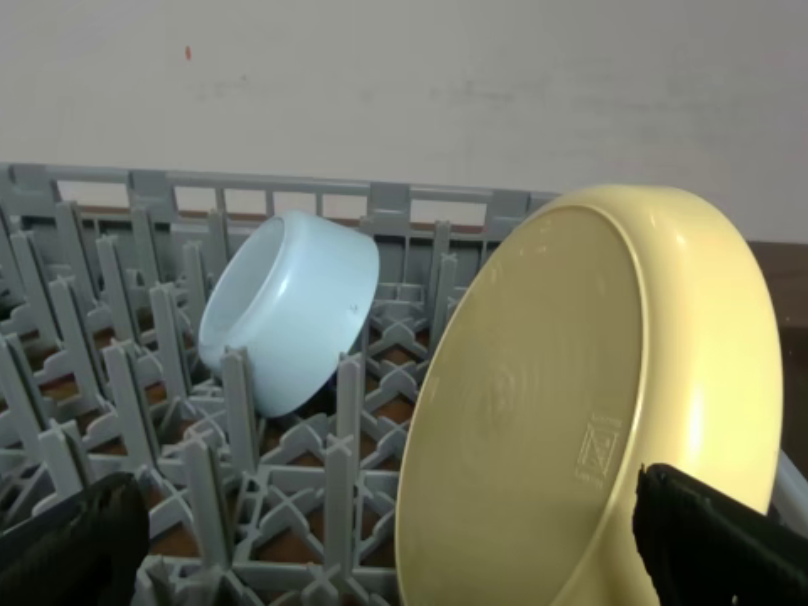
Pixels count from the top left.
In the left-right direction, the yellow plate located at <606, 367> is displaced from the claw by 6cm right.
